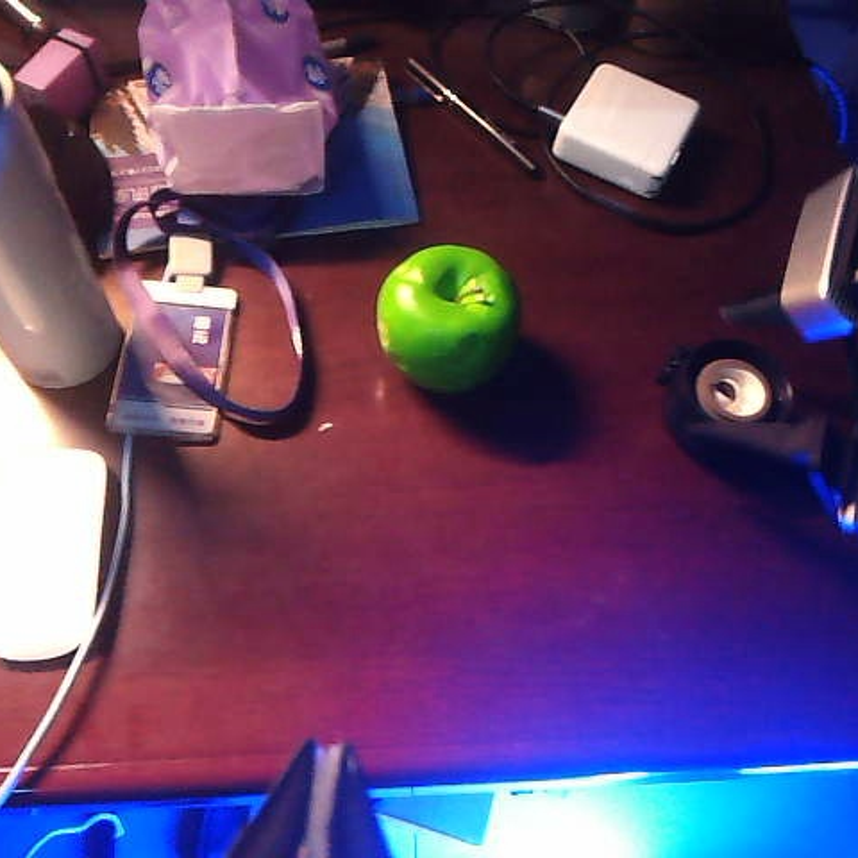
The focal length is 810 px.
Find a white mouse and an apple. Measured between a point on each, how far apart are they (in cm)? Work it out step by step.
White mouse: pixel (38, 546), depth ≈ 41.8 cm
Apple: pixel (447, 302), depth ≈ 43.3 cm
Difference in the image plane ≈ 24.6 cm
Depth difference = 43.3 − 41.8 = 1.5 cm
Total distance = √(difference in the image plane² + depth difference²) = √(24.6² + 1.5²) = 24.6 cm
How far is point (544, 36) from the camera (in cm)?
63.9
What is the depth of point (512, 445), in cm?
47.1
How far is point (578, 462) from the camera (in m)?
0.47
